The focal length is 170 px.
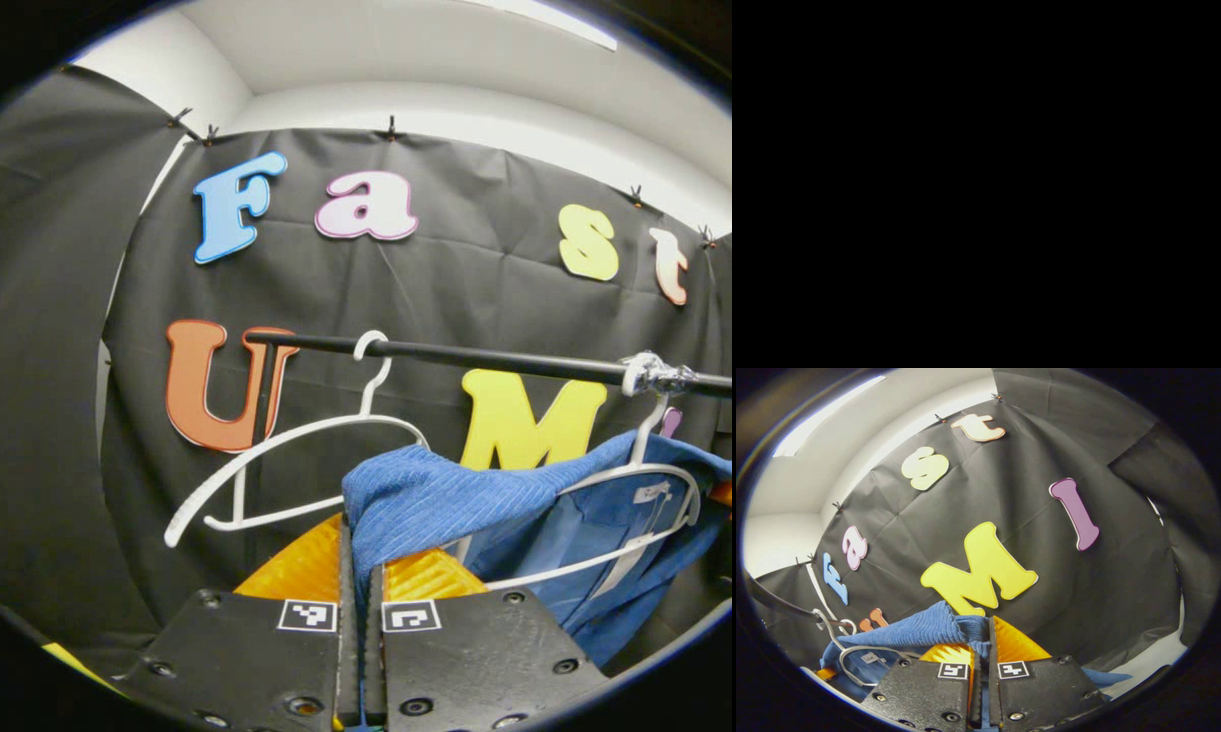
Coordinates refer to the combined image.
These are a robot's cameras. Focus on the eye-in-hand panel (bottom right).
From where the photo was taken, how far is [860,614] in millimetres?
633

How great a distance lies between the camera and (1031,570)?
51.4 centimetres

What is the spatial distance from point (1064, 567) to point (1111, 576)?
26.4 cm

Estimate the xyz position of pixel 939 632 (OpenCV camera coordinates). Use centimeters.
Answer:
(-2.8, 6.6, 9.8)

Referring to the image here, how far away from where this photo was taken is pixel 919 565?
0.58 m

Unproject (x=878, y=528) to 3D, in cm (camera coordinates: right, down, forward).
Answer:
(-44.0, -10.9, 60.7)

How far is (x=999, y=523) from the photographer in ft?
1.75

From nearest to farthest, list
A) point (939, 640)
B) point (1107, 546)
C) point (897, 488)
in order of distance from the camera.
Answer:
point (939, 640) → point (1107, 546) → point (897, 488)

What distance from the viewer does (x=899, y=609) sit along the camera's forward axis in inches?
23.36

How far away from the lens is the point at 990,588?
20.72 inches

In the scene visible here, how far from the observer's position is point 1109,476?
47.8 centimetres

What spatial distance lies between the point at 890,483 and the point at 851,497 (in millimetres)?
296

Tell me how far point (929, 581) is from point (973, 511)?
0.33 meters

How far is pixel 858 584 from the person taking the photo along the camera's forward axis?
623mm

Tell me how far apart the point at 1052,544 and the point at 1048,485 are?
0.25m

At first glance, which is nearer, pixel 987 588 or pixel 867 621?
pixel 987 588
